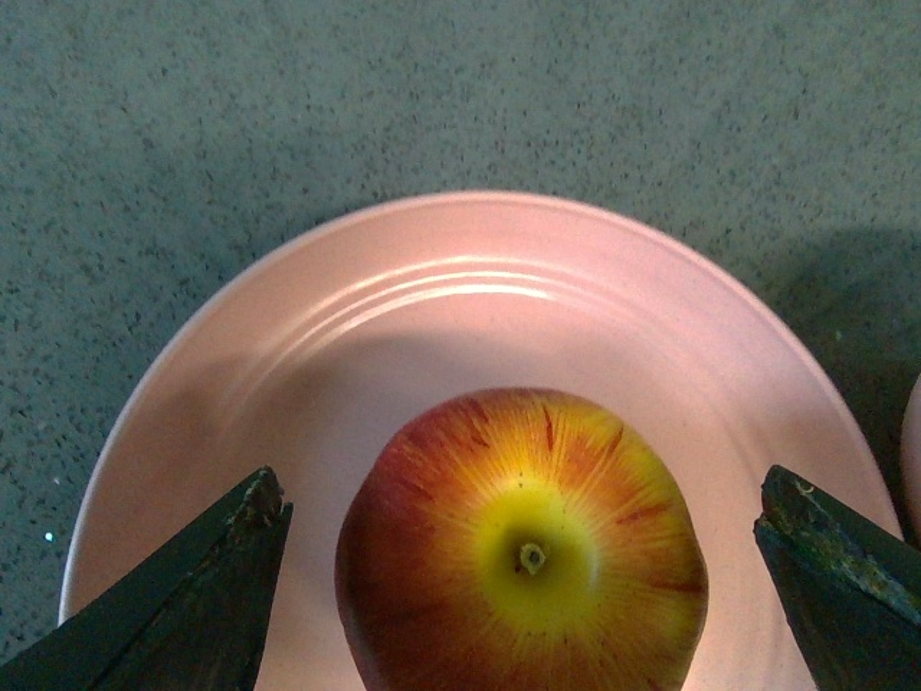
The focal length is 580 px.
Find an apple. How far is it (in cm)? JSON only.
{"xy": [520, 550], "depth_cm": 9.4}
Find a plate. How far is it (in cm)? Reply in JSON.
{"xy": [405, 305], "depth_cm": 17.5}
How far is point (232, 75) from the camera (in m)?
0.22
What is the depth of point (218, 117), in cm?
20.8
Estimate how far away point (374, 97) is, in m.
0.22
